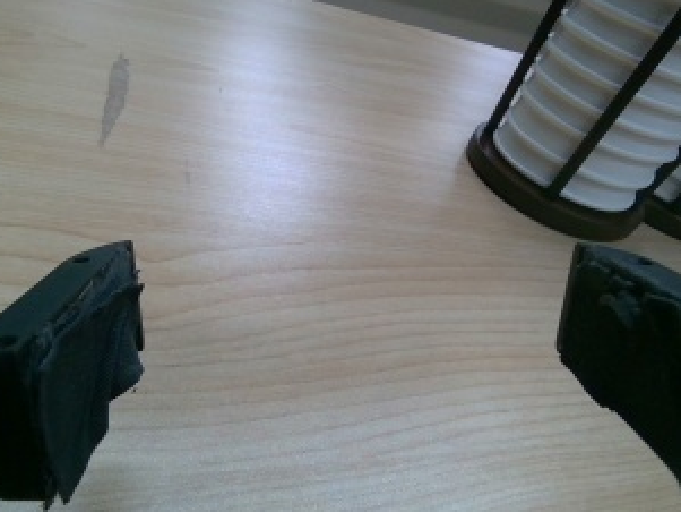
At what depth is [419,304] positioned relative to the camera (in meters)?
0.191

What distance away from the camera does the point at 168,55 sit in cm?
28.0

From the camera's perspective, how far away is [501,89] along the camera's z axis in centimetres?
43.3

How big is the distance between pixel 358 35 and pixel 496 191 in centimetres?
22.3

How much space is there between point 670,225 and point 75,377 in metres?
0.343

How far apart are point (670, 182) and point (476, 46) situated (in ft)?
0.909

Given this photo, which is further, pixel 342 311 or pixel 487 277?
pixel 487 277

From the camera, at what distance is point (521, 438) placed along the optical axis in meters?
0.160

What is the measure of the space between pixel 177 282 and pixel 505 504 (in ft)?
0.389

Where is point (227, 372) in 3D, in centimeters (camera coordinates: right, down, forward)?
(-3.3, 3.4, 14.1)

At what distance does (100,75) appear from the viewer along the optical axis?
23.8cm

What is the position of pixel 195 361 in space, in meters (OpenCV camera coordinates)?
(-0.042, 0.031, 0.140)

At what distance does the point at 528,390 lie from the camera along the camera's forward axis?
0.578ft

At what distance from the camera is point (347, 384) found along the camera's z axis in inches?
6.01

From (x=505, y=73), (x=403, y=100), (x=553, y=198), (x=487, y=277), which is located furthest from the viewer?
(x=505, y=73)

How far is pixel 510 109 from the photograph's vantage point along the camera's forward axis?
291 mm

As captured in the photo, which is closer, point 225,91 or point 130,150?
point 130,150

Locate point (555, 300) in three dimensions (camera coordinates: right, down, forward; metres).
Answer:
(0.094, 0.019, 0.223)

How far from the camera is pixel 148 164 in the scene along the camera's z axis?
0.199m

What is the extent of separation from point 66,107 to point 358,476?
0.640 feet

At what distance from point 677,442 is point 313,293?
0.116 metres

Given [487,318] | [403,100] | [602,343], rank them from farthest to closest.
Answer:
[403,100] > [487,318] > [602,343]

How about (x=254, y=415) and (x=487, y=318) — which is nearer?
(x=254, y=415)
